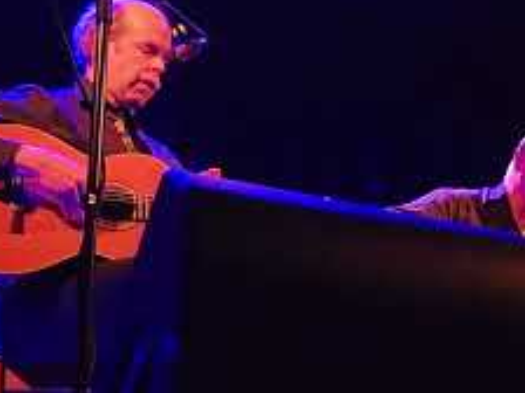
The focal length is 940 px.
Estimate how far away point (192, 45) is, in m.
2.408
